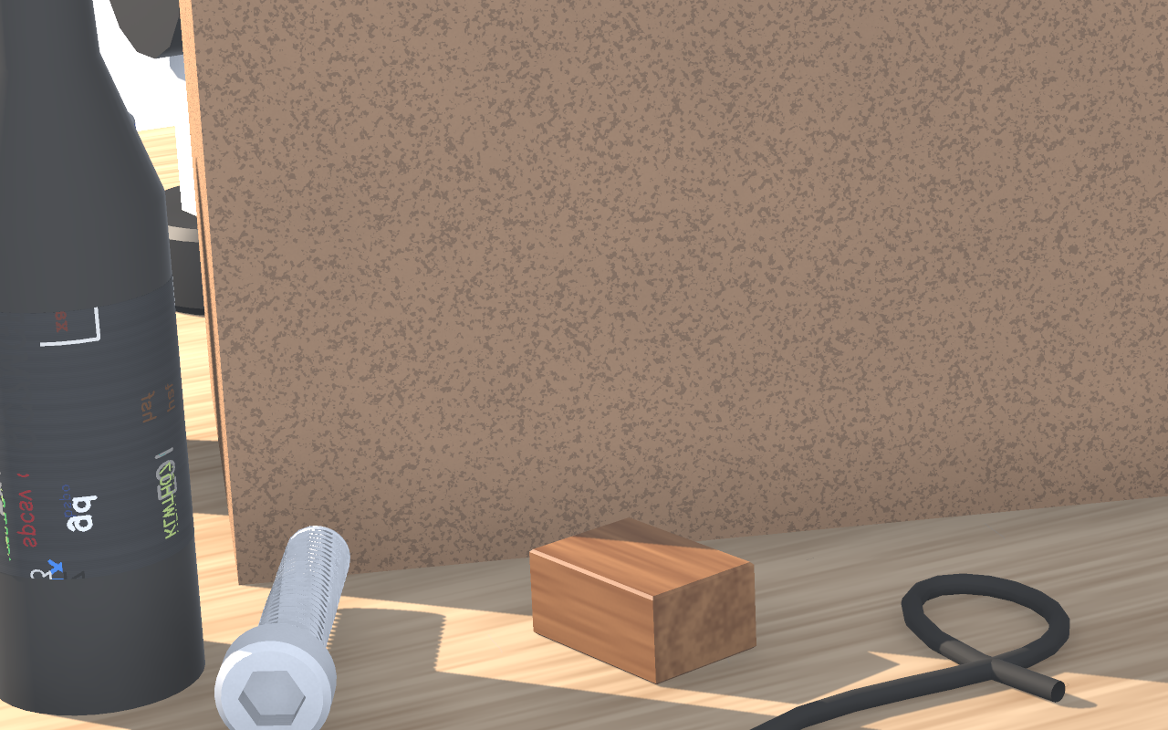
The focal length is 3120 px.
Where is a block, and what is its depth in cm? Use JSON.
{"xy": [643, 599], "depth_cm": 85.1}
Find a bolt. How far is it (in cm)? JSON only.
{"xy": [288, 642], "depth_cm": 81.8}
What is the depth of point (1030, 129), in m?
0.940
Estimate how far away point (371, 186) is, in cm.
91.3
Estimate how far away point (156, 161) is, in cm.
147.9
